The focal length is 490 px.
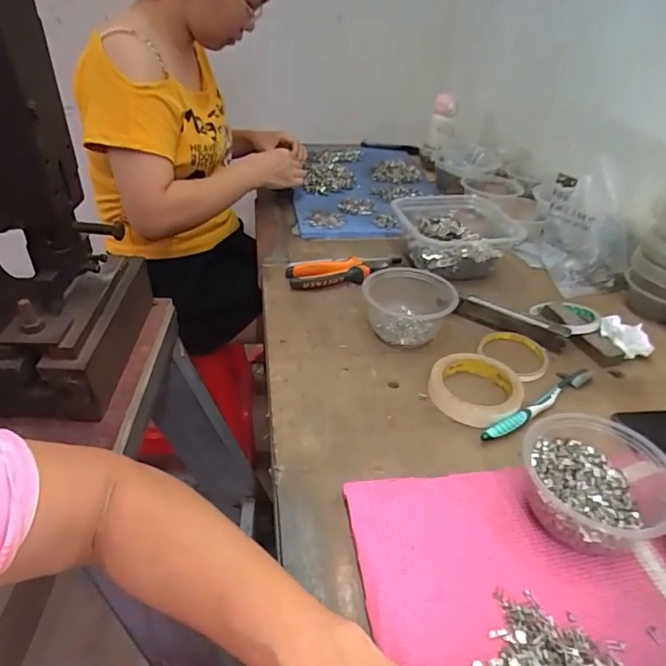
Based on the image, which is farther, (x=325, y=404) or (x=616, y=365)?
(x=616, y=365)

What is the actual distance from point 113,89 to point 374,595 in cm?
75.6

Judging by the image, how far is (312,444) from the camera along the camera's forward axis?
0.475 metres

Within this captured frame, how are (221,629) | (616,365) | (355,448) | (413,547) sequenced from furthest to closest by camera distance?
(616,365) → (355,448) → (413,547) → (221,629)

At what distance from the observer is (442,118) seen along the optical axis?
48.10 inches

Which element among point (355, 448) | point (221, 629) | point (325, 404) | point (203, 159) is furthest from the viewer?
point (203, 159)

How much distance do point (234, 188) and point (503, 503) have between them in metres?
0.698

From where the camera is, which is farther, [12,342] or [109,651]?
[109,651]

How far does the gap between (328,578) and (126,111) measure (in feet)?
2.296

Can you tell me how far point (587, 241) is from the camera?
0.755 m

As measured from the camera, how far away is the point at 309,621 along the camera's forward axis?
27.1 cm

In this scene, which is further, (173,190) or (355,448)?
(173,190)

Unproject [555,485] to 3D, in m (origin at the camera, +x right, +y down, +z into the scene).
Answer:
(0.178, 0.122, 0.390)

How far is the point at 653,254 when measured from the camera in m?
0.644

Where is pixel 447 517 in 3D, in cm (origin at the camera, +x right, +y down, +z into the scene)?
(9.6, 15.4, 40.8)

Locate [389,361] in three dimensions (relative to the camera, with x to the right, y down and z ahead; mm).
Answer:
(68, 34, 583)

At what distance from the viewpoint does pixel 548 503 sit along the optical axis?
37.7 centimetres

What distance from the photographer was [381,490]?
423mm

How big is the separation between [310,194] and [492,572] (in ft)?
2.529

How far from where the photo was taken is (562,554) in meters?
0.388

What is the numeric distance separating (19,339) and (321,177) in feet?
2.219

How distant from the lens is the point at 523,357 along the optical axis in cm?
62.3

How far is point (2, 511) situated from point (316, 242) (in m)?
0.635
